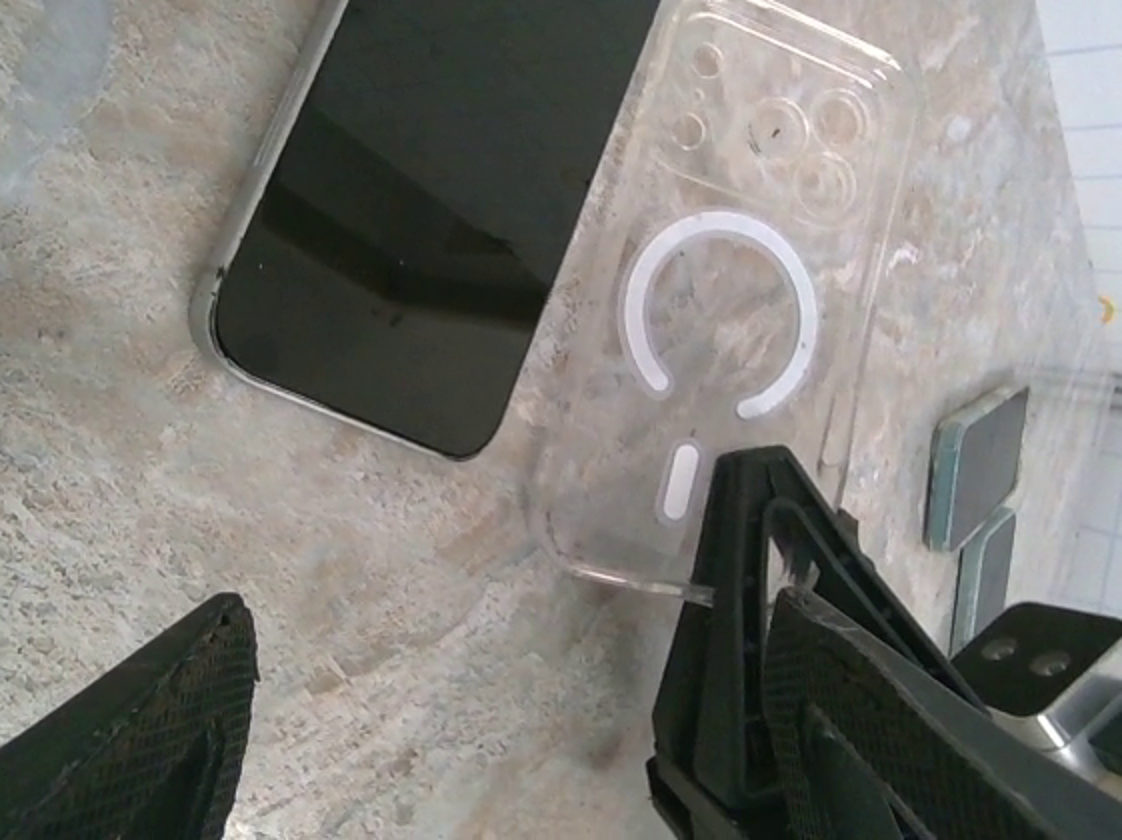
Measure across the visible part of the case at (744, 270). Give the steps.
True size ~ 19.3 cm
Endpoints: (658, 591), (812, 21)
Size in pixels = sqrt((812 - 658)**2 + (591 - 21)**2) = 590 px
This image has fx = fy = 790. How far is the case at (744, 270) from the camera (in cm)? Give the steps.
Depth = focal length * true size / size in pixels = 790 * 19.3 / 590 = 25.8 cm
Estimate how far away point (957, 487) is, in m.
0.404
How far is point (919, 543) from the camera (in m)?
0.413
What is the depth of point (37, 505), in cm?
11.7
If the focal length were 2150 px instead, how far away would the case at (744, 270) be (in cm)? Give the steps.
Depth = focal length * true size / size in pixels = 2150 * 19.3 / 590 = 70.3 cm
